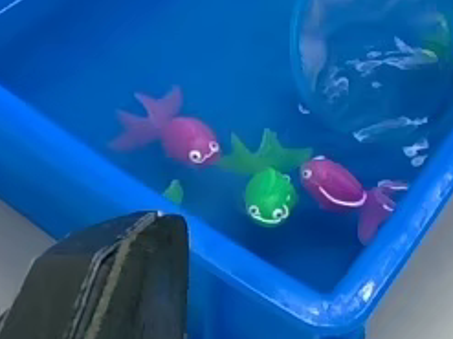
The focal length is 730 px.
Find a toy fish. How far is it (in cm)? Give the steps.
Location: (268, 189)
Edges: (256, 223), (281, 173)
Apparent span = sqrt((281 - 256)**2 + (223 - 173)**2) = 56 px
True span ~ 1.9 cm
Distance = focal length * true span / apparent span = 730 * 1.9 / 56 = 24.8 cm
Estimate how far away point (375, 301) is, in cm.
17.3
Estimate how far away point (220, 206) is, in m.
0.251
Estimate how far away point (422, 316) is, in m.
0.262
